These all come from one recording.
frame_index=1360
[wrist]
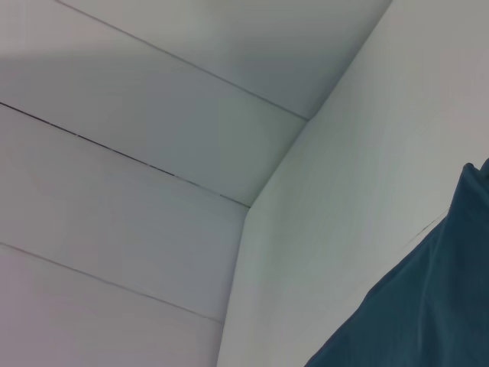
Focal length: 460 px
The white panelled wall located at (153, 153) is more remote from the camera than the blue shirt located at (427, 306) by 88.3 centimetres.
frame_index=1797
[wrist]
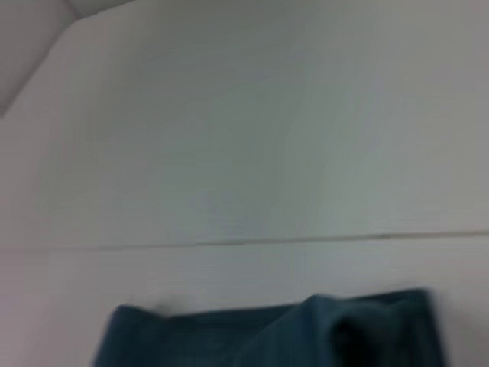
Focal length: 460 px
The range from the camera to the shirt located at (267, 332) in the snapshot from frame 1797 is 33.8 centimetres.
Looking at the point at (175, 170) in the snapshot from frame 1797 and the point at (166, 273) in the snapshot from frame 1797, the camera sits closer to the point at (166, 273) in the snapshot from frame 1797.
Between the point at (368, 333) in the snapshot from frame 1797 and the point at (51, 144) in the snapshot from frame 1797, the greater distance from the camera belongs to the point at (51, 144) in the snapshot from frame 1797.
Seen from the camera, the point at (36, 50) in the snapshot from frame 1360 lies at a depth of 115.9 centimetres.
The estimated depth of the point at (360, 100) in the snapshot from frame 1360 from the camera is 87.0 centimetres.
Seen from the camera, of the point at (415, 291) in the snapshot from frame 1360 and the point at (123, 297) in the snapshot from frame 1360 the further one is the point at (123, 297) in the snapshot from frame 1360.
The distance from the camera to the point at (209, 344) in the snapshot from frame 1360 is 110.3 centimetres.
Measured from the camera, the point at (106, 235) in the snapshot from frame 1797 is 50.7 centimetres away.
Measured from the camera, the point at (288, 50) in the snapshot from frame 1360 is 105.4 centimetres away.
